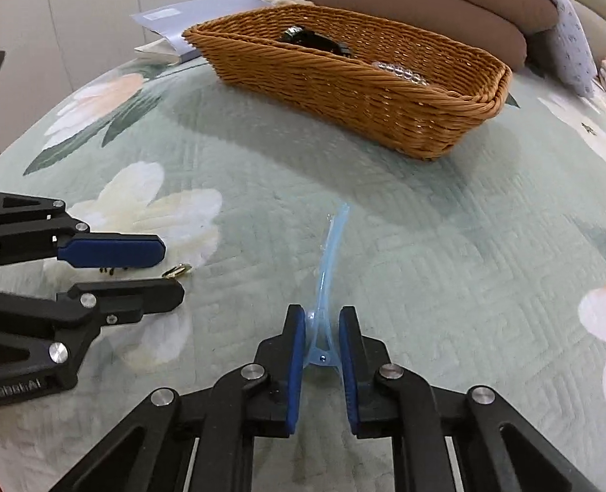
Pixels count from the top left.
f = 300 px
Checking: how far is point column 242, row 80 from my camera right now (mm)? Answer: Roughly 242 millimetres.
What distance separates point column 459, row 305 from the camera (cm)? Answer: Roughly 13.0 centimetres.
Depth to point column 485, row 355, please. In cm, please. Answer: Roughly 11.4 centimetres.
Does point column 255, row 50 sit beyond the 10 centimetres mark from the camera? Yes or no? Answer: Yes.
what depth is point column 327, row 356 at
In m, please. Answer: Roughly 0.116 metres.
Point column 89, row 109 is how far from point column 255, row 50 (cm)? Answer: Roughly 24.6 centimetres.
